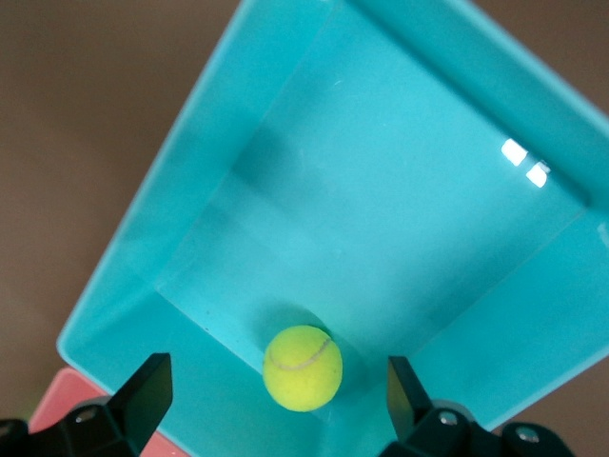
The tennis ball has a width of 0.062 metres.
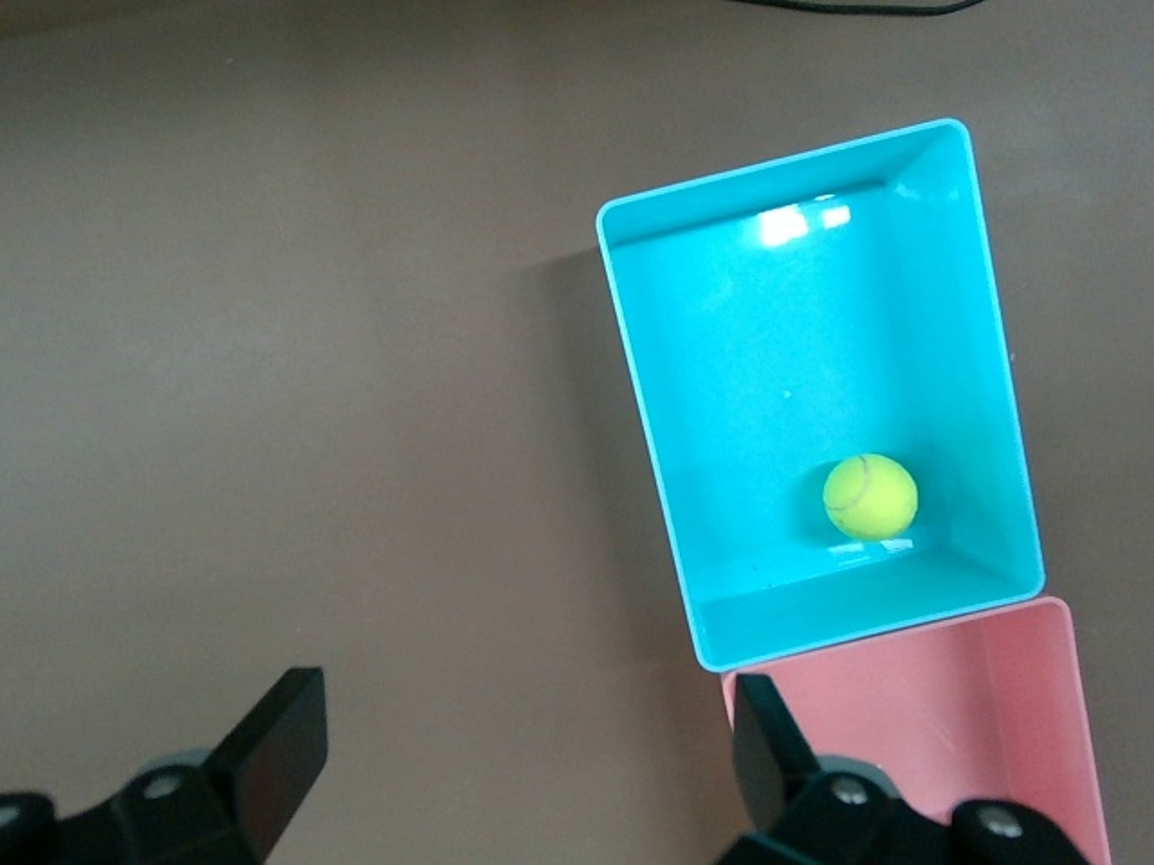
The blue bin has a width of 0.251 metres.
